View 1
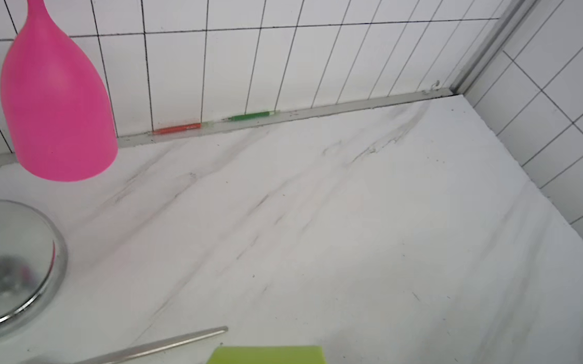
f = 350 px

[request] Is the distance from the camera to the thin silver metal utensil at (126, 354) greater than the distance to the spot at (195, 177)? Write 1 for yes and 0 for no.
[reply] 0
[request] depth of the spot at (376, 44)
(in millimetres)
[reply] 618
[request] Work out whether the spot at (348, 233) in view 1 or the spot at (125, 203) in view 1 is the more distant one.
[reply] spot at (348, 233) in view 1
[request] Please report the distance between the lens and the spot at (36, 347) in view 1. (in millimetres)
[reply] 310
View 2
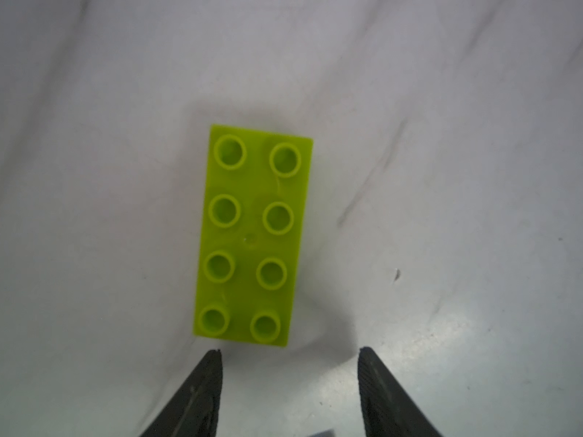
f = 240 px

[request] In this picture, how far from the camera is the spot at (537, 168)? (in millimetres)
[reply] 95
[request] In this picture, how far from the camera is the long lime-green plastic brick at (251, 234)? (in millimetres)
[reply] 75
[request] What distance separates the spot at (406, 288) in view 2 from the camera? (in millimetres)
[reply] 97
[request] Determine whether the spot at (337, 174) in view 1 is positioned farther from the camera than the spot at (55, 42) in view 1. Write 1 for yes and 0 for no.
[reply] 1
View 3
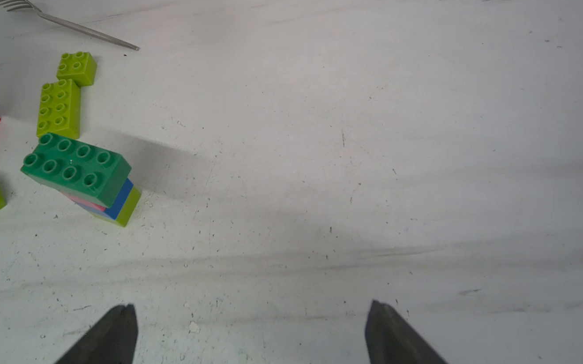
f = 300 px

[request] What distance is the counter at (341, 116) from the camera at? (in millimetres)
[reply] 307
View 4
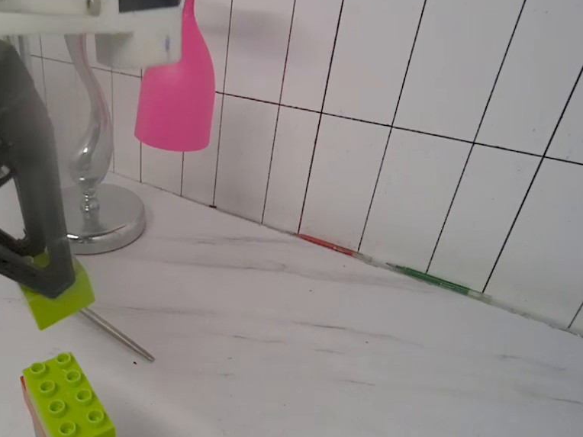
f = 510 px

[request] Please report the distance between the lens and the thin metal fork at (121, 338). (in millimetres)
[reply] 458
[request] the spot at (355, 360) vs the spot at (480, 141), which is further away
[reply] spot at (480, 141)
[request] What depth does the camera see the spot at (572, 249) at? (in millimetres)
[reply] 593
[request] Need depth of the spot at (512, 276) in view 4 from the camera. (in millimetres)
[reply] 624
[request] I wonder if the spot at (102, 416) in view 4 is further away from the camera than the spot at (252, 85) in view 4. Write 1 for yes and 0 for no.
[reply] 0
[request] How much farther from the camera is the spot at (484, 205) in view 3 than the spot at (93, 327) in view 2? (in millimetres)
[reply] 188
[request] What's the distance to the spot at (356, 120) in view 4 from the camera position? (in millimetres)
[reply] 632
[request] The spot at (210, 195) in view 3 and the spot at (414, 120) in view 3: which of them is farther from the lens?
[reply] spot at (414, 120) in view 3
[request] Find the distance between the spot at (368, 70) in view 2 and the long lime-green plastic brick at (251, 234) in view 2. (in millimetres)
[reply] 68
